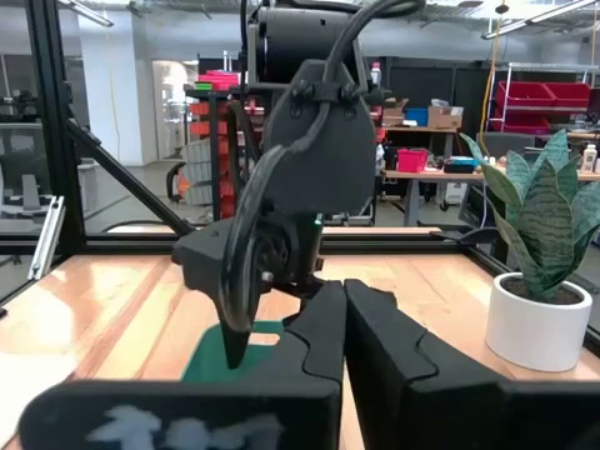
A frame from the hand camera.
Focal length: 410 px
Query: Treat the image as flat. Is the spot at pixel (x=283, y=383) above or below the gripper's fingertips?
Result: The spot at pixel (x=283, y=383) appears below the gripper's fingertips in the image.
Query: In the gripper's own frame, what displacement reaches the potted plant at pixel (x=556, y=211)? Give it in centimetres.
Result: The gripper should go 22.0cm to the right, 6.0cm down and 25.2cm forward.
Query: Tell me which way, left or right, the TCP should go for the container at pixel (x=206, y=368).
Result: The answer is left.
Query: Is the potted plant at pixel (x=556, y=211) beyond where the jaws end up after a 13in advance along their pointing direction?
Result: No
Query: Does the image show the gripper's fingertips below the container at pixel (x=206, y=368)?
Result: No.
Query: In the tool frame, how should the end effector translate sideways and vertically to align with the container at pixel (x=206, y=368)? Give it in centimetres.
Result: The sideways and vertical offset from the gripper's axis to the container at pixel (x=206, y=368) is 9.6cm to the left and 18.8cm down.
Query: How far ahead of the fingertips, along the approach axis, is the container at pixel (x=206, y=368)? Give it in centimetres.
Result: 19.6cm forward.
